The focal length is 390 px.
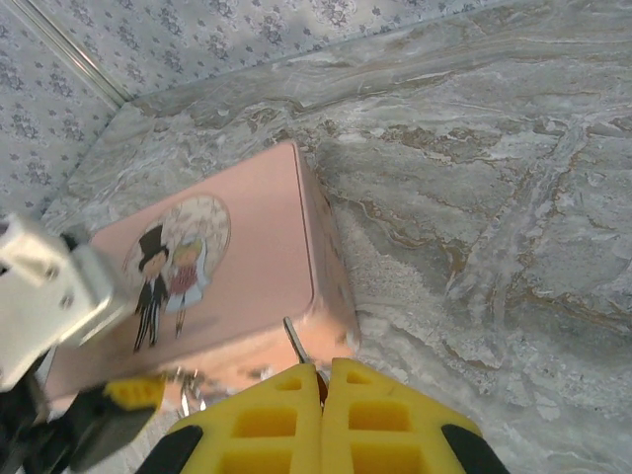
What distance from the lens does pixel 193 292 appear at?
28.7 cm

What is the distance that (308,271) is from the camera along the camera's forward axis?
0.25 m

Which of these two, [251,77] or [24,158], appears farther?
[24,158]

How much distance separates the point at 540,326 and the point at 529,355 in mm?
21

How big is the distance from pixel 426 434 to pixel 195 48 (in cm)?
77.1

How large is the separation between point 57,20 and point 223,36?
0.34 meters

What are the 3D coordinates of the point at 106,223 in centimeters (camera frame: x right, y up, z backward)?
(-31.7, 2.1, -57.5)

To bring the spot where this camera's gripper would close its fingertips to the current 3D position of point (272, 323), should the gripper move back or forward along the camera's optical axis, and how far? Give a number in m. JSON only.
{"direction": "forward", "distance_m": 0.148}

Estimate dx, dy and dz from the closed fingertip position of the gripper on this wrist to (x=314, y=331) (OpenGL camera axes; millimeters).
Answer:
(-3, -25, -153)

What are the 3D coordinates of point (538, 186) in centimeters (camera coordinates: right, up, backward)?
(18.0, 4.2, -31.2)

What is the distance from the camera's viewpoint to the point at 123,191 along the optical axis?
60.7 centimetres

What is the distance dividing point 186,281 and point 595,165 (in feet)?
1.09

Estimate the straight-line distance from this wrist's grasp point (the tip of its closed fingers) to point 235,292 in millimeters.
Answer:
185

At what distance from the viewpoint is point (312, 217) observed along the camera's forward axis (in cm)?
29.0

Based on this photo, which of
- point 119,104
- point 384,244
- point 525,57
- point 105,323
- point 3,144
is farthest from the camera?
point 119,104

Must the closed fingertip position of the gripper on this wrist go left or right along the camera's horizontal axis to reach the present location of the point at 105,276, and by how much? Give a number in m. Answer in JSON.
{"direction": "left", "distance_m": 0.115}

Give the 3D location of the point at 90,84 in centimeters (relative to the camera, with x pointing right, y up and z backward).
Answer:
(-47.8, 32.3, -80.5)

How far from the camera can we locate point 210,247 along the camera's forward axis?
0.31 metres

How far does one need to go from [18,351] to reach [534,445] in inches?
11.40

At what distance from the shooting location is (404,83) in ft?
1.50

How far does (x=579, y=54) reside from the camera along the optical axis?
0.37 m

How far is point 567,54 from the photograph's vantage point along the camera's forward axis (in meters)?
0.37

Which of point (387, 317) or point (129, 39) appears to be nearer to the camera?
point (387, 317)

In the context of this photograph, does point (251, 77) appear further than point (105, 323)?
Yes

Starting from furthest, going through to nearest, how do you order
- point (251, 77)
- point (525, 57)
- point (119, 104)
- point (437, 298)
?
point (119, 104), point (251, 77), point (525, 57), point (437, 298)

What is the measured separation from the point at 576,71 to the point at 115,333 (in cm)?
46.7

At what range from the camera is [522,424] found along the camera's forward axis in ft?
0.76
